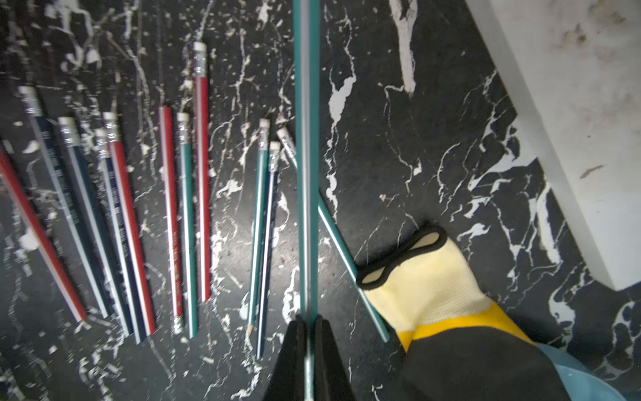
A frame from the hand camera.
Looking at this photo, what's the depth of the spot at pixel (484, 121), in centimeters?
15.0 centimeters
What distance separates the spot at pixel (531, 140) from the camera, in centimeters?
14.8 centimeters
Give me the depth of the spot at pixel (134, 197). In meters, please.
0.186 meters
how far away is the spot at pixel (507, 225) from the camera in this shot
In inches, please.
6.6 inches
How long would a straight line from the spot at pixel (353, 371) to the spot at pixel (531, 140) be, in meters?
0.230 meters
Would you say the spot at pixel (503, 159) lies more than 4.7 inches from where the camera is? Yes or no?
yes
